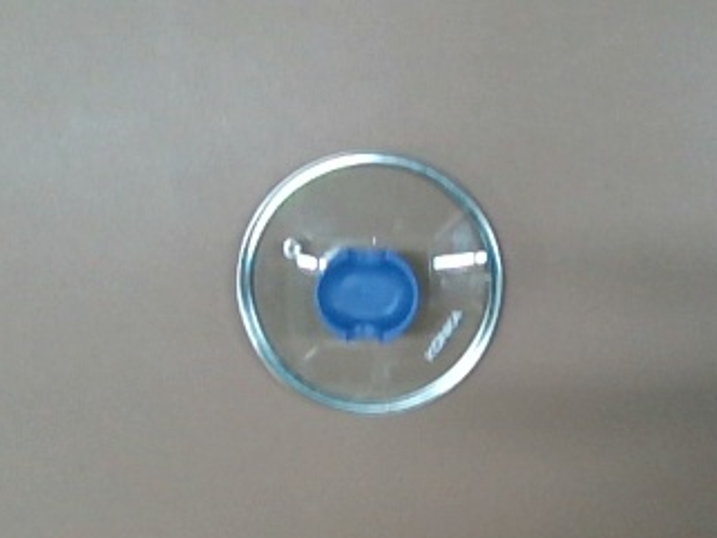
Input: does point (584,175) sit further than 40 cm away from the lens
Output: Yes
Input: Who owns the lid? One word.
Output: Unknown
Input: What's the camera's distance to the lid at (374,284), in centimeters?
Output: ~52.3 cm
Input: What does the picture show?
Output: It shows a transparent circular lid with a blue knob in the middle, seen from above on a plain grey-brown surface.
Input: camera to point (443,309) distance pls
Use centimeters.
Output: ~57.0 cm
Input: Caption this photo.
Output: A clear round lid with a blue handle rests on a plain brownish surface.
